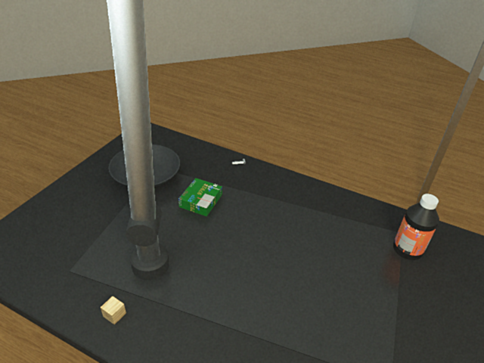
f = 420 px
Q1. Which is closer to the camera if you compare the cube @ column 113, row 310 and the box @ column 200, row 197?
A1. The cube

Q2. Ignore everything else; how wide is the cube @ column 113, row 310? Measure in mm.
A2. 35 mm

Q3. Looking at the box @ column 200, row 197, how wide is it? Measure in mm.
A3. 77 mm

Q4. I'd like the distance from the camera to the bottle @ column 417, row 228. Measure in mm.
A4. 814 mm

